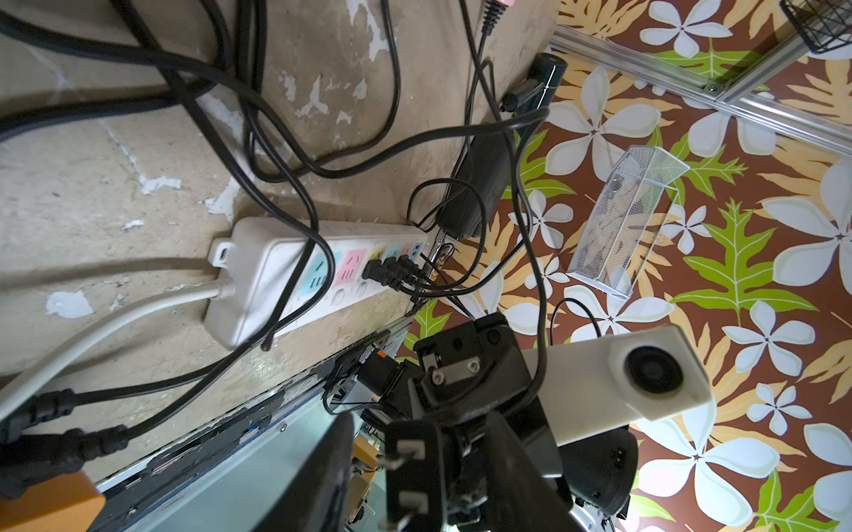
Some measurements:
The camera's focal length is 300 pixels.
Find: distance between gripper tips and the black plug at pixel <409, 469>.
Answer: 0.011 metres.
